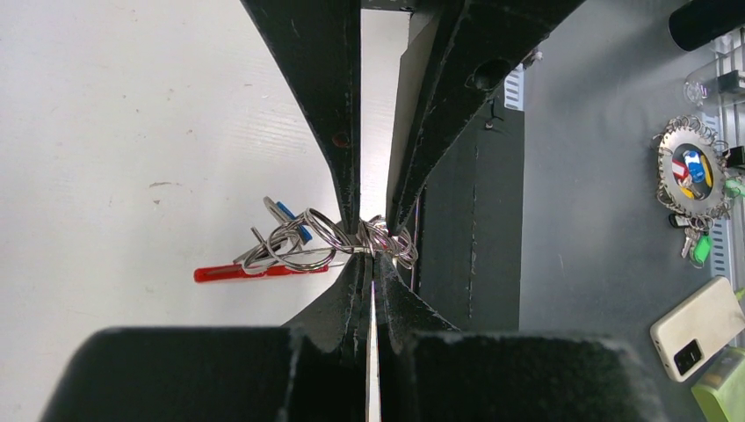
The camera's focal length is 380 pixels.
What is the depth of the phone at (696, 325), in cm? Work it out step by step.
Physical span ≈ 8.6 cm
Edge pixels: (679, 304), (717, 351)
Span in pixels = √((717 − 679)² + (351 − 304)²) = 60 px
Depth = focal length × physical span ÷ span in pixels = 380 × 8.6 ÷ 60 = 54.5 cm
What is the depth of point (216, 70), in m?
0.373
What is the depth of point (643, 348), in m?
0.495
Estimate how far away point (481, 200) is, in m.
0.446
